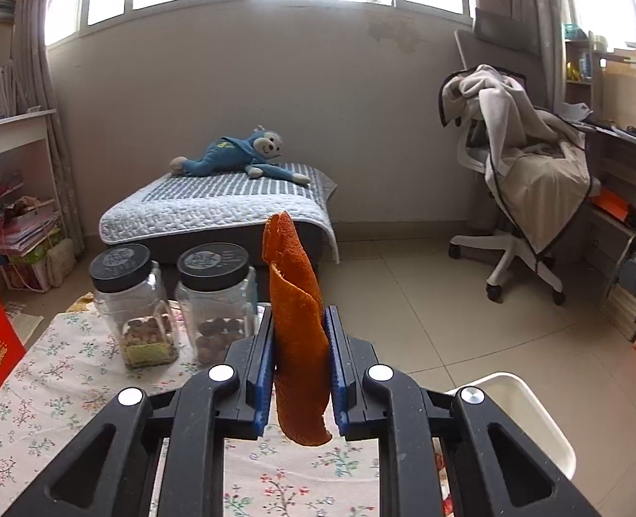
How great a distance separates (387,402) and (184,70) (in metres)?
1.26

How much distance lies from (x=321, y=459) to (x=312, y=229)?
1.475 ft

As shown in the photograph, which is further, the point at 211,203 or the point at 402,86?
the point at 402,86

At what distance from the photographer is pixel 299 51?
956mm

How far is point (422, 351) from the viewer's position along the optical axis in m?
0.78

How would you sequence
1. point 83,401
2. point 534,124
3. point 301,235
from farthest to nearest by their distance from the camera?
point 534,124
point 301,235
point 83,401

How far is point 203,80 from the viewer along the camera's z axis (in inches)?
37.65

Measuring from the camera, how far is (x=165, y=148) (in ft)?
3.48

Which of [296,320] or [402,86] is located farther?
[402,86]

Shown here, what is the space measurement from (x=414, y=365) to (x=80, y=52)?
174.1 centimetres

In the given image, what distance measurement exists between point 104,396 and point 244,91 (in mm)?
1093

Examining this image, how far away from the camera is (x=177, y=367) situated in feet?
1.28

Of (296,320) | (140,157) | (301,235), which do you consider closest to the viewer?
(296,320)

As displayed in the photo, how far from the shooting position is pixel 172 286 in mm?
651

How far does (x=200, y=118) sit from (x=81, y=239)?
82.4cm

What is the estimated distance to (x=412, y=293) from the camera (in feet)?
3.31

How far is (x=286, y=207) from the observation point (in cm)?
63.2

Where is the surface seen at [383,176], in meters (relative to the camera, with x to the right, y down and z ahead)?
(0.286, -0.350, 1.252)

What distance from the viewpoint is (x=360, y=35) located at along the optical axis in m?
0.95

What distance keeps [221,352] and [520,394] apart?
1.477 ft

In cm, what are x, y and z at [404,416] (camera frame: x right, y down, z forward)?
(2.0, 3.6, 6.0)

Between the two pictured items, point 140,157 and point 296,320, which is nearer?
point 296,320

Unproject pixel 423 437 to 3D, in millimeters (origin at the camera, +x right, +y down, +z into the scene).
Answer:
(23, 38, 53)
